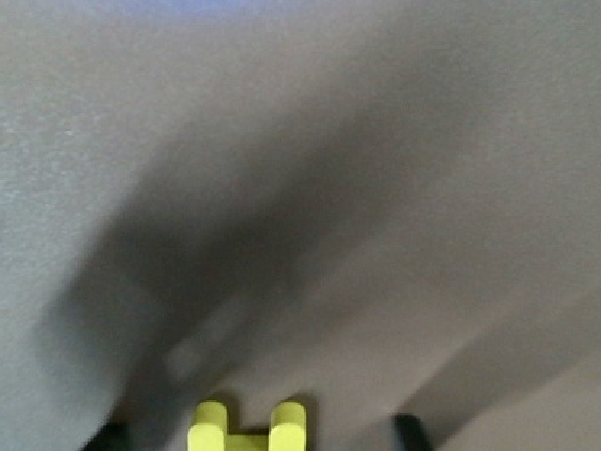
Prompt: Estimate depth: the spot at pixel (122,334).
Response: The camera is 13.5 cm from the spot at pixel (122,334).

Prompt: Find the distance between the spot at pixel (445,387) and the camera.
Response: It's roughly 14.5 cm from the lens.

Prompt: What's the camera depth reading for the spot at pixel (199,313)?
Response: About 13.3 cm.

